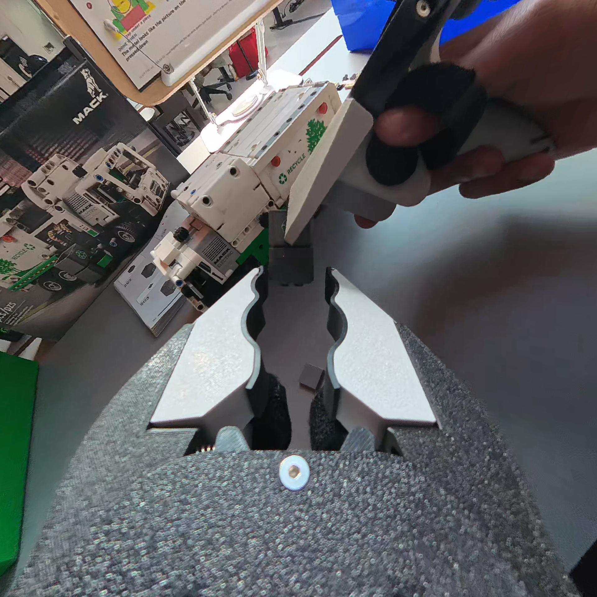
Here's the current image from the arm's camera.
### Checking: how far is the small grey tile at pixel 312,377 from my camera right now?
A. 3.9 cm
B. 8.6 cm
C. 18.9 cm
C.

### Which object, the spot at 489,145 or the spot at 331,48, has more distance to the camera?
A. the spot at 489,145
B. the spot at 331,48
B.

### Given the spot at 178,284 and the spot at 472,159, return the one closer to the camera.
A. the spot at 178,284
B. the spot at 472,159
B.

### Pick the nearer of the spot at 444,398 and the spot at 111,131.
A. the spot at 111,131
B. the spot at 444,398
B.

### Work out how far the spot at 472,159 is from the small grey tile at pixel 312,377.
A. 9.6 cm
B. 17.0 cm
B.

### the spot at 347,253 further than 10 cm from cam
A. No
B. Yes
B.

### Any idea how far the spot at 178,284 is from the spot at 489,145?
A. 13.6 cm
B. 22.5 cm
B.

